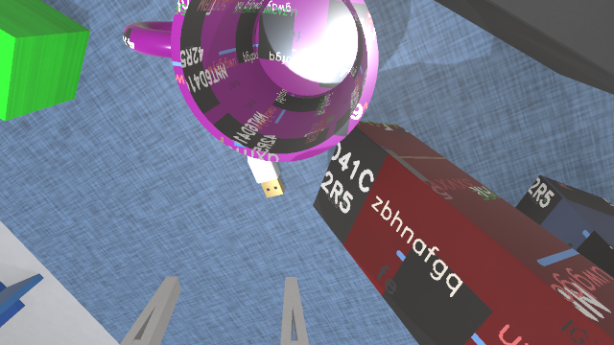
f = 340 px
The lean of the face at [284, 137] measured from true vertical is 2°.
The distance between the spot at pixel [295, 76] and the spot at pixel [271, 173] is 2.4 inches.
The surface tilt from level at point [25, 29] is 90°.
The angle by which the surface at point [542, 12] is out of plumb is 90°.
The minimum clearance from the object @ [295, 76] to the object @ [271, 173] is 1.3 inches.
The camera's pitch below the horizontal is 62°.
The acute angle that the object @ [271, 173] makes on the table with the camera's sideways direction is 71°.
